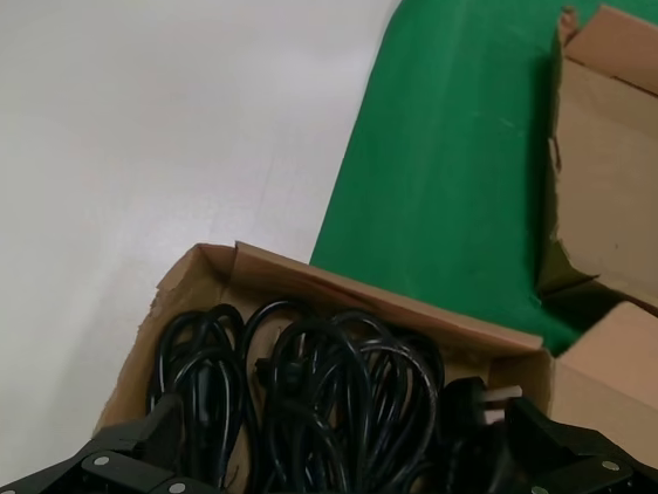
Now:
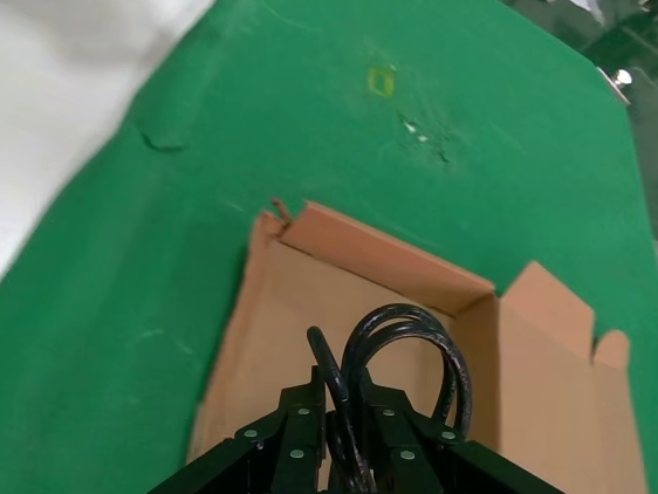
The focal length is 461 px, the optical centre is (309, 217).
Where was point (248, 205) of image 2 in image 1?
[527, 30]
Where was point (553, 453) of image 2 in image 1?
out of view
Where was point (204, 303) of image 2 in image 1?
[512, 95]
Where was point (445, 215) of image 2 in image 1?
out of view
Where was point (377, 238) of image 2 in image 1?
out of view
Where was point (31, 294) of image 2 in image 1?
[397, 78]
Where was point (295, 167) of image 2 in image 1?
[557, 3]
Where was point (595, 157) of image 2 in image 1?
out of view
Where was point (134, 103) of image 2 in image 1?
out of view
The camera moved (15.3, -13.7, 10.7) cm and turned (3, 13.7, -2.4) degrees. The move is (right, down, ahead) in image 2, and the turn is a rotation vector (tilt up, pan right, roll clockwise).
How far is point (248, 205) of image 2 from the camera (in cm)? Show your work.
In image 1: (527, 30)
Lens distortion: small
Corrected for the turn = (527, 30) rotated by (-3, -13.7, 2.4) degrees = (407, 77)
Parallax in x = 407 − 248 = 159 px
Pixels from centre = 407 − 309 = 98 px
Depth = (focal length × move right − pixels from centre × move ahead) / parallax = (461 × 15.3 − 98 × 10.7) / 159 = (7053.3 − 1048.6) / 159 = 6004.7 / 159 = 37.8 cm
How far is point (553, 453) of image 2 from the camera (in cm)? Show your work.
In image 1: out of view, so can't triangulate
Depth by eye ≈ 36.3 cm
